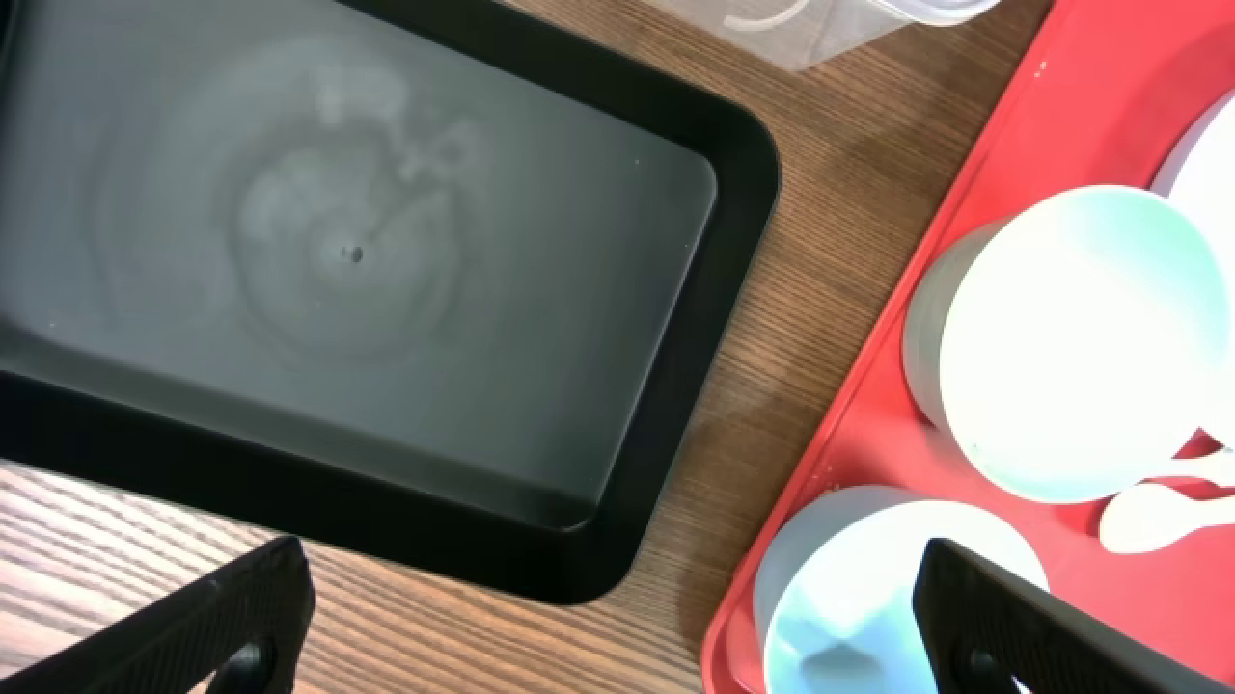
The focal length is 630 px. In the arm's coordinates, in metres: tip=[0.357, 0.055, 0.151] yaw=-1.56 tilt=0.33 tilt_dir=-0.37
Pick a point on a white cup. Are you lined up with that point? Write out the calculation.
White cup: at (1070, 319)
Spot straight below the gripper: (565, 373)
Offset right in the picture ≈ 0.220 m
Offset up in the picture ≈ 0.021 m
Picture right, in the arm's axes = (cos(yaw), sin(yaw)) = (cos(-1.56), sin(-1.56)) = (0.011, -1.000)
Picture up, in the arm's axes = (-sin(yaw), cos(yaw)) = (1.000, 0.011)
Move = offset right · picture right + offset up · picture up = 0.220 · (0.011, -1.000) + 0.021 · (1.000, 0.011) = (0.023, -0.220) m
Target = tip + move = (0.357, 0.055) + (0.023, -0.220) = (0.380, -0.165) m
Length of the move = √(0.023² + (-0.220)²) = 0.221 m
Lined up (within 0.02 m)? 0.221 ≥ 0.02, so no
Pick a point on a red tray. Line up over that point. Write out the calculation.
Red tray: at (1125, 70)
Spot straight below the gripper: (565, 373)
Offset right in the picture ≈ 0.237 m
Offset up in the picture ≈ 0.126 m
Picture right, in the arm's axes = (cos(yaw), sin(yaw)) = (cos(-1.56), sin(-1.56)) = (0.011, -1.000)
Picture up, in the arm's axes = (-sin(yaw), cos(yaw)) = (1.000, 0.011)
Move = offset right · picture right + offset up · picture up = 0.237 · (0.011, -1.000) + 0.126 · (1.000, 0.011) = (0.129, -0.236) m
Target = tip + move = (0.357, 0.055) + (0.129, -0.236) = (0.486, -0.181) m
Length of the move = √(0.129² + (-0.236)²) = 0.269 m
Lined up to begin with (within 0.02 m)? 0.269 ≥ 0.02, so no
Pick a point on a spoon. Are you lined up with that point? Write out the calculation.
Spoon: at (1151, 513)
Spot straight below the gripper: (565, 373)
Offset right in the picture ≈ 0.274 m
Offset up in the picture ≈ -0.072 m
Picture right, in the arm's axes = (cos(yaw), sin(yaw)) = (cos(-1.56), sin(-1.56)) = (0.011, -1.000)
Picture up, in the arm's axes = (-sin(yaw), cos(yaw)) = (1.000, 0.011)
Move = offset right · picture right + offset up · picture up = 0.274 · (0.011, -1.000) + (-0.072) · (1.000, 0.011) = (-0.069, -0.275) m
Target = tip + move = (0.357, 0.055) + (-0.069, -0.275) = (0.288, -0.220) m
Length of the move = √((-0.069)² + (-0.275)²) = 0.284 m
Lined up (within 0.02 m)? 0.284 ≥ 0.02, so no
